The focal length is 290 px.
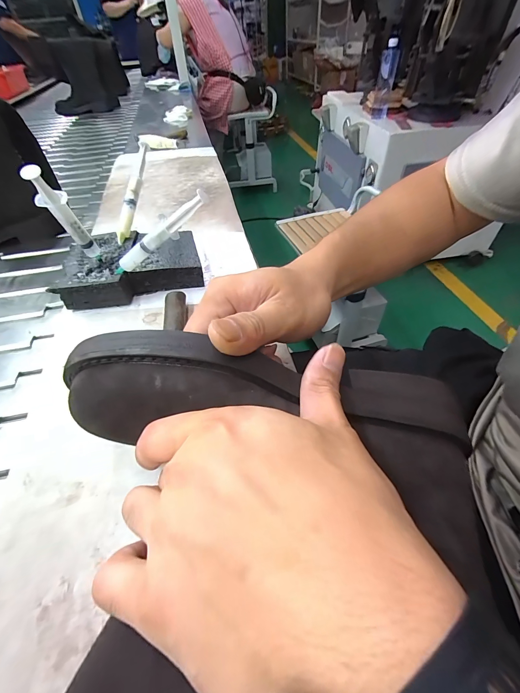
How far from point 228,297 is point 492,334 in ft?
5.044

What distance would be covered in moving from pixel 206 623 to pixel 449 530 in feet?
0.436

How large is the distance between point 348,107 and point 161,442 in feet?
5.963

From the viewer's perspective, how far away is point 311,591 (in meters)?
0.080

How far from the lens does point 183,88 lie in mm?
1480

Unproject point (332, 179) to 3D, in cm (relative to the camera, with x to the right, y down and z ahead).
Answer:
(40.6, -93.1, 163.7)

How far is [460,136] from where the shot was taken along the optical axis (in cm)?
118.1

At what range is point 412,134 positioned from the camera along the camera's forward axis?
1123 millimetres

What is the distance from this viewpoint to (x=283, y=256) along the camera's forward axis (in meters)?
1.924

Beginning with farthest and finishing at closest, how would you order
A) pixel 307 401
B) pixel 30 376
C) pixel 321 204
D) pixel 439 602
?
1. pixel 321 204
2. pixel 30 376
3. pixel 307 401
4. pixel 439 602

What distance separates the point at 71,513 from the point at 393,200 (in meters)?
0.397

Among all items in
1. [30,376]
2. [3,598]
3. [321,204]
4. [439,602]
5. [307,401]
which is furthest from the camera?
[321,204]

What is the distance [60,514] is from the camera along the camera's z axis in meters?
0.211

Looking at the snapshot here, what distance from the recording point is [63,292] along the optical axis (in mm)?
334

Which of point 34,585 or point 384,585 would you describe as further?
point 34,585

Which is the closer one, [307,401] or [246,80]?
[307,401]

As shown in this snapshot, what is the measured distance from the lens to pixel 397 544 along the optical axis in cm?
8.6

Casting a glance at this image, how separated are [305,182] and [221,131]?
718 millimetres

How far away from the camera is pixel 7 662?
0.163m

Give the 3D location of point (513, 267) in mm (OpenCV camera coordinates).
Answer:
(1113, -346, 1287)

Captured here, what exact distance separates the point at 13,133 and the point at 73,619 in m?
0.732

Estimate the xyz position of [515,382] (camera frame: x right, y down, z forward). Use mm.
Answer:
(214, 30, 246)
